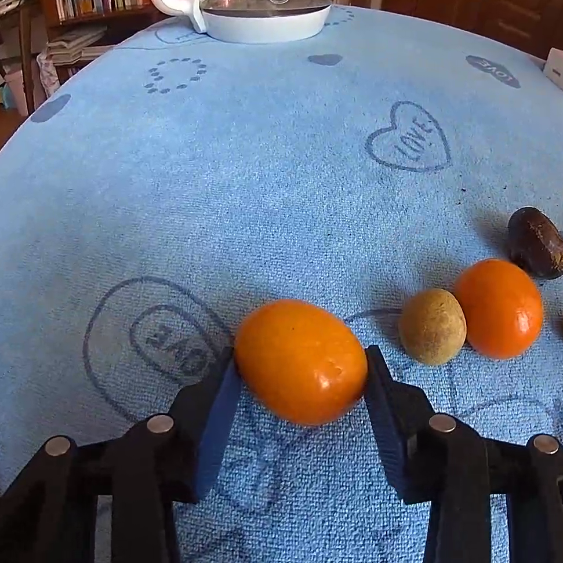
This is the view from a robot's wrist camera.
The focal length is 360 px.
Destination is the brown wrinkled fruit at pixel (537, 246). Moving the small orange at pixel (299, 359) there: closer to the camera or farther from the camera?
farther
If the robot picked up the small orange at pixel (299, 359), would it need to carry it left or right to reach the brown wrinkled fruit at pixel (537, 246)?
right
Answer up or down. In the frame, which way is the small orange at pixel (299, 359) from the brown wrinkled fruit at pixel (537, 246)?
down
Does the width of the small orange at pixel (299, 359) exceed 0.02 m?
yes
